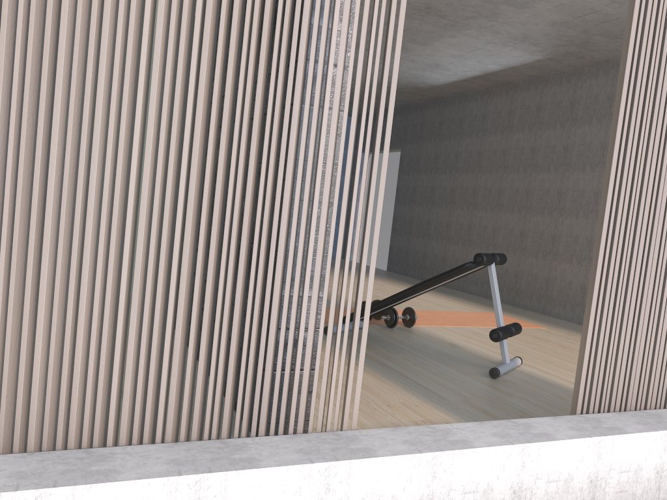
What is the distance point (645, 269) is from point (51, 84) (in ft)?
6.99

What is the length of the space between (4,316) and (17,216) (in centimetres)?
24

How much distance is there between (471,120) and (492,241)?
1.78 m

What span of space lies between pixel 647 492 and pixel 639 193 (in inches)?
42.8

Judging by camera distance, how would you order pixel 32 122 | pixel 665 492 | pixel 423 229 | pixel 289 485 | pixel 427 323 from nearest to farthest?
pixel 32 122 < pixel 289 485 < pixel 665 492 < pixel 427 323 < pixel 423 229

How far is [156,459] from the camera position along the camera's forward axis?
140cm

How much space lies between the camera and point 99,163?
1.39m

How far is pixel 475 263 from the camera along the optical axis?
12.2 ft

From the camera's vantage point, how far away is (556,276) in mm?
6440

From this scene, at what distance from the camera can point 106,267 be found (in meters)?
1.43

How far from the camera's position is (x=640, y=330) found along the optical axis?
2.26 m

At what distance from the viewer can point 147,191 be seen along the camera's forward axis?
1429 mm

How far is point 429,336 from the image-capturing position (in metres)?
4.58

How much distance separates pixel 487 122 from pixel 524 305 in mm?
2510

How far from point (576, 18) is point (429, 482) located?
459 cm

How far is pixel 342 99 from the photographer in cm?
217

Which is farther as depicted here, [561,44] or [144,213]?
[561,44]

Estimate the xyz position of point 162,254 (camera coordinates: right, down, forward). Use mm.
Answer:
(-433, 12, 1462)

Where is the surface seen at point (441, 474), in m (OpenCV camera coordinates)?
(0.31, 0.64, 1.65)

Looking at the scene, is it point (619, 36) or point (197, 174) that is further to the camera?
point (619, 36)

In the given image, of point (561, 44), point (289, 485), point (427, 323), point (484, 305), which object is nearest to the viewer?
point (289, 485)

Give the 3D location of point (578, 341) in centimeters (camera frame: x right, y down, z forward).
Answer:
(217, 81, 511)

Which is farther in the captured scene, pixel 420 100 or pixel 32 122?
pixel 420 100
